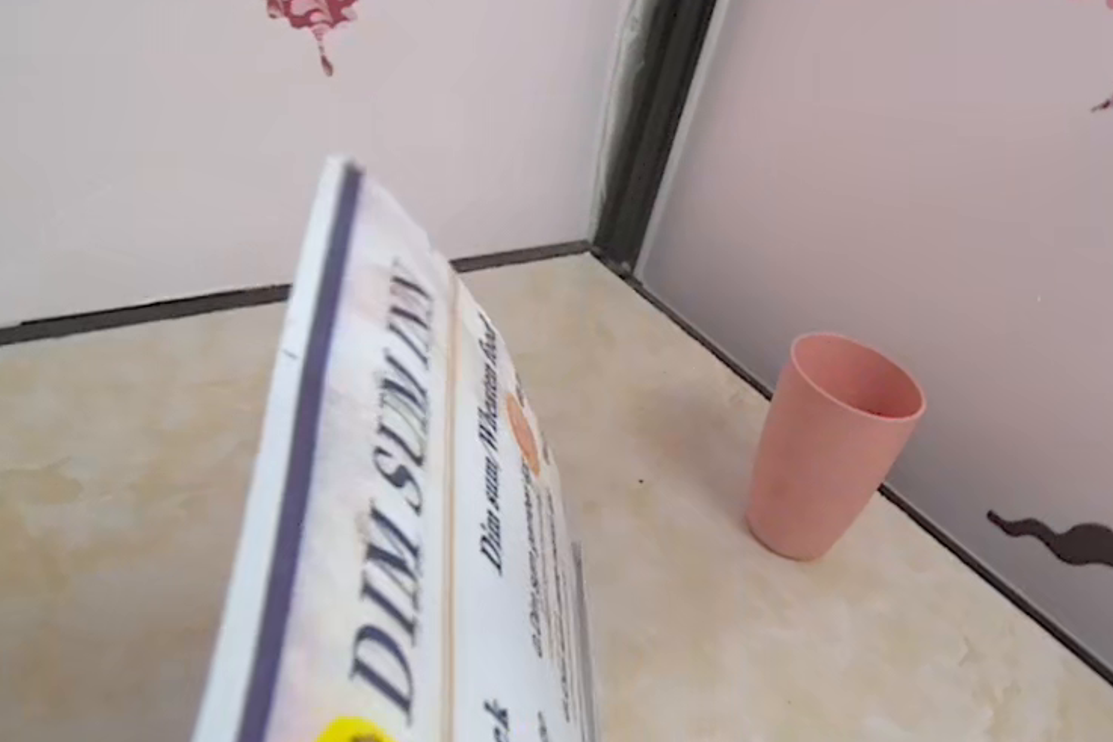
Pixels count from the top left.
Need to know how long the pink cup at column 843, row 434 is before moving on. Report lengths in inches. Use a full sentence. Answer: Measured end to end, the pink cup at column 843, row 434 is approximately 4.8 inches.
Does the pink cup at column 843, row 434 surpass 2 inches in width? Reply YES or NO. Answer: YES
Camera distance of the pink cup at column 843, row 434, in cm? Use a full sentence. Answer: In camera coordinates, the pink cup at column 843, row 434 has a depth of 51.8 centimeters.
